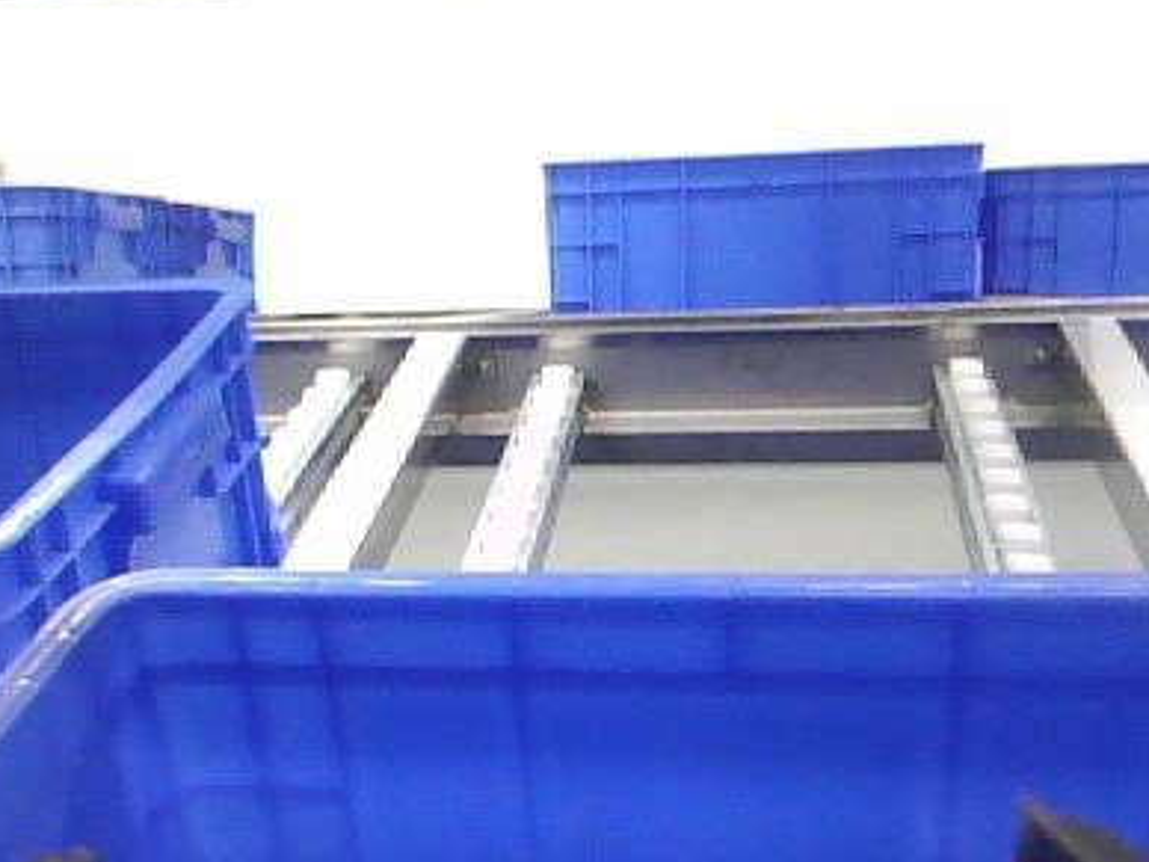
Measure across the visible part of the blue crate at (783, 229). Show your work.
Physical size: about 41.9 cm
Opposite edges: (552, 241), (975, 222)
Size in the image = sqrt((975 - 552)^2 + (241 - 222)^2) = 423 px
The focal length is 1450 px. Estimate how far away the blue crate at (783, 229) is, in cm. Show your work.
Distance from the camera = focal length * physical size / size in the image = 1450 * 41.9 / 423 = 143.6 cm
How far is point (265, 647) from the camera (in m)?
0.485
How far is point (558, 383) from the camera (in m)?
1.102
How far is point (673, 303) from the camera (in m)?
1.496
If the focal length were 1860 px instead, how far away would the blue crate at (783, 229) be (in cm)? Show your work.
Distance from the camera = focal length * physical size / size in the image = 1860 * 41.9 / 423 = 184.2 cm
